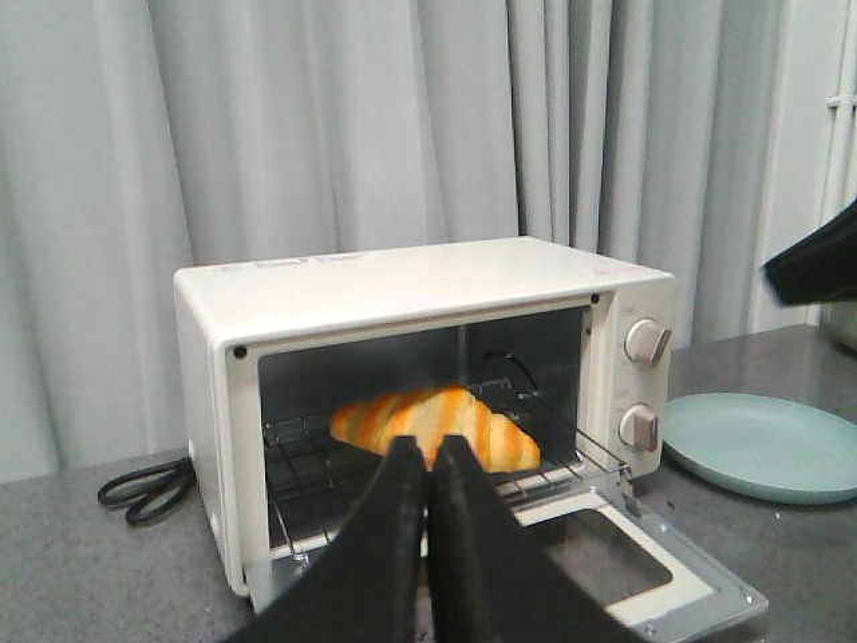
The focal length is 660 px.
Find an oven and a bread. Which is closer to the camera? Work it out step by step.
Oven: at (552, 331), depth ≈ 58.7 cm
Bread: at (426, 414), depth ≈ 46.8 cm
Depths: 46.8 < 58.7
Closer to the camera: bread
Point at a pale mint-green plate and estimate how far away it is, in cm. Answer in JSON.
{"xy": [759, 448], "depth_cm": 65.2}
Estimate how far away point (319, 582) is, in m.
0.069
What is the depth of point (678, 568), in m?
0.441
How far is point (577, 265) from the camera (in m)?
0.543
